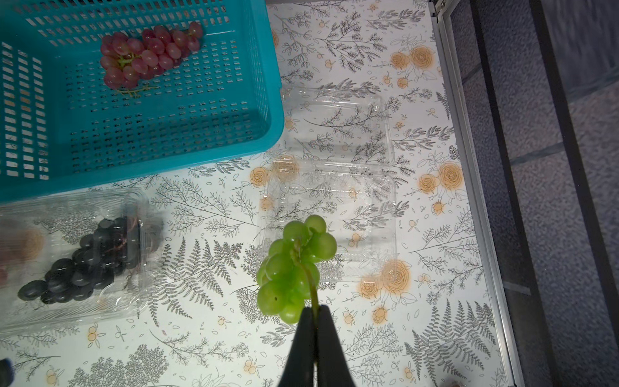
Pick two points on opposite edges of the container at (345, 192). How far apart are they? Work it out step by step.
Real size ≈ 20.2 cm
Edge pixels: (261, 213), (395, 230)
Apparent size = √((395 − 261)² + (230 − 213)²) = 135 px
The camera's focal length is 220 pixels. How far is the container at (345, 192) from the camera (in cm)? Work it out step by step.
Distance from the camera = focal length × real size ÷ apparent size = 220 × 20.2 ÷ 135 = 32.9 cm
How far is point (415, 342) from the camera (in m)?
0.309
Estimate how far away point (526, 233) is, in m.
0.326
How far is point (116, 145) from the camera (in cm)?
31.4
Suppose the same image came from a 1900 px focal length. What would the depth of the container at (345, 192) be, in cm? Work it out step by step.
Distance from the camera = focal length × real size ÷ apparent size = 1900 × 20.2 ÷ 135 = 284.3 cm
